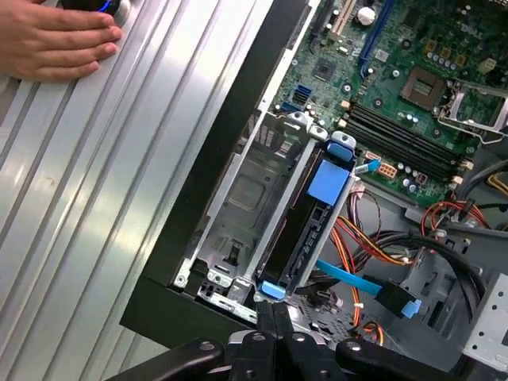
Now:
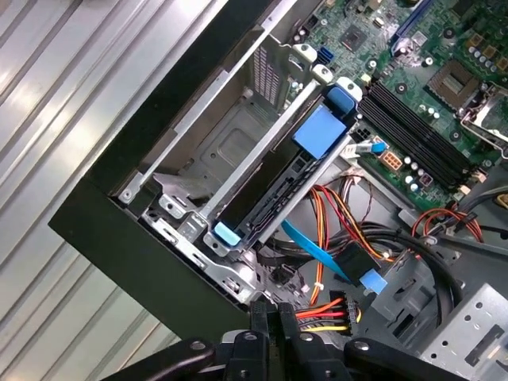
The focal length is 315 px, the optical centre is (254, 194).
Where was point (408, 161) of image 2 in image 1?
[401, 166]
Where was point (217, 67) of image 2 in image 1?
[230, 154]
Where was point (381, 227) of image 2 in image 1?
[394, 233]
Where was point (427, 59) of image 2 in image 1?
[394, 72]
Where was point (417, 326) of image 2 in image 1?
[449, 311]
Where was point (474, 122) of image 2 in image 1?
[449, 117]
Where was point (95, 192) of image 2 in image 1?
[154, 286]
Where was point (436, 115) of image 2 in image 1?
[415, 119]
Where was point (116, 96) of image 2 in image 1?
[123, 172]
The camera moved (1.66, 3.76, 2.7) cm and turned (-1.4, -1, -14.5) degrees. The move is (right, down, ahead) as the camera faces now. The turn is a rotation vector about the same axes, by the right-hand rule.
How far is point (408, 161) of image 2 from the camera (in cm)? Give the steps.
Same point in image 1: (401, 166)
Lens distortion: small
Corrected for the turn = (401, 166) rotated by (1.4, 1, 14.5) degrees = (411, 197)
Shift in y = 197 - 161 = 36 px
Pixels from centre = 197 - 194 = 3 px
Depth = (focal length * move down - pixels from centre * move ahead) / shift = (315 * 3.76 - 3 * 2.7) / 36 = (1184.4 - 8.1) / 36 = 1176.3 / 36 = 32.7 cm
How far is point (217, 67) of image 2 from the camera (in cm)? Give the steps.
Same point in image 1: (230, 154)
Lens distortion: small
Corrected for the turn = (230, 154) rotated by (1.4, 1, 14.5) degrees = (247, 142)
Shift in y = 142 - 67 = 75 px
Pixels from centre = 142 - 194 = -52 px
Depth = (focal length * move down - pixels from centre * move ahead) / shift = (315 * 3.76 - (-52) * 2.7) / 75 = (1184.4 - (-140.4)) / 75 = 1324.8 / 75 = 17.7 cm
